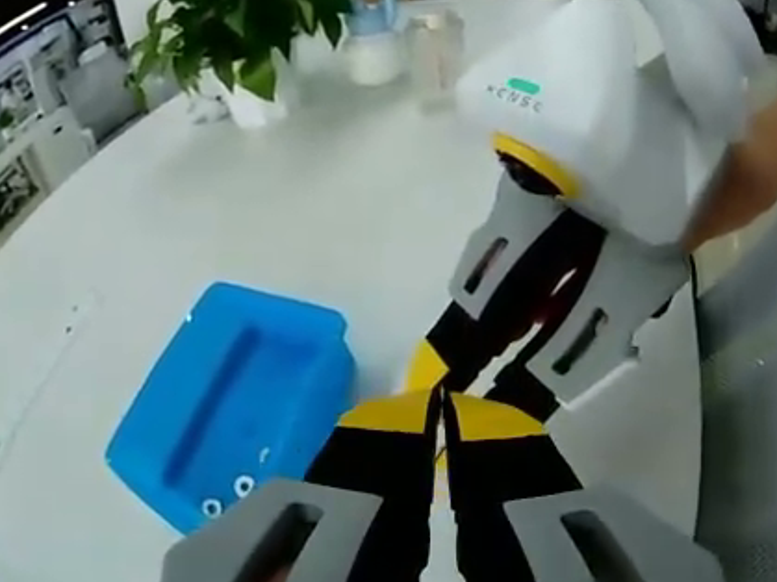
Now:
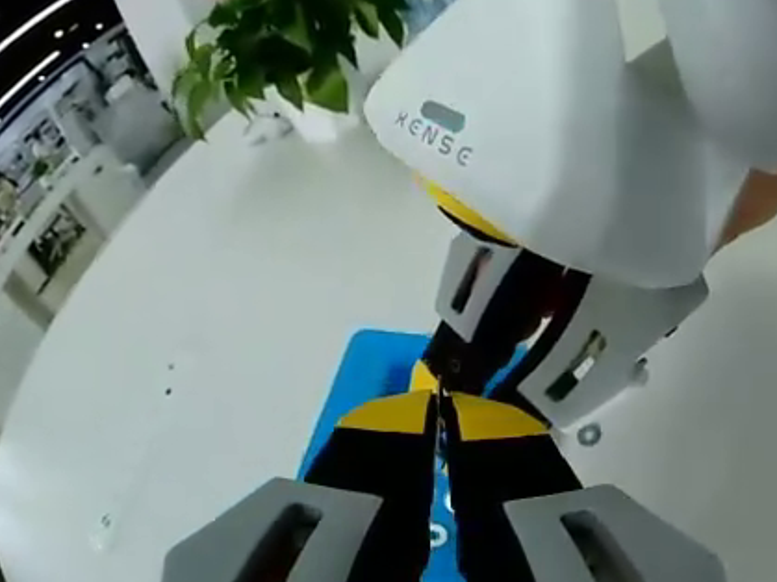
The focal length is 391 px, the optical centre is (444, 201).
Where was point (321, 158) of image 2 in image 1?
[251, 143]
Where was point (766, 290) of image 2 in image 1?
hidden
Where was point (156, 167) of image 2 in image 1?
[110, 136]
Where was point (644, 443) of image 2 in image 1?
hidden
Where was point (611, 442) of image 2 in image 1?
hidden
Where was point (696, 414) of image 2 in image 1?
hidden
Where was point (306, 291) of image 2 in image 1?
[199, 257]
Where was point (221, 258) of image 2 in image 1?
[139, 220]
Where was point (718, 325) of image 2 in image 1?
hidden
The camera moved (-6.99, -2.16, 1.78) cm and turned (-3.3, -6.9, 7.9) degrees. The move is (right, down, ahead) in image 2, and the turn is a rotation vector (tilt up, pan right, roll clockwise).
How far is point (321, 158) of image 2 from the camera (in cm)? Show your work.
In image 1: (251, 143)
Lens distortion: too large to triangulate
Depth by eye ≈ 57.6 cm
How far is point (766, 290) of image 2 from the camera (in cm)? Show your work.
In image 1: hidden, so can't triangulate
Depth by eye ≈ 22.7 cm
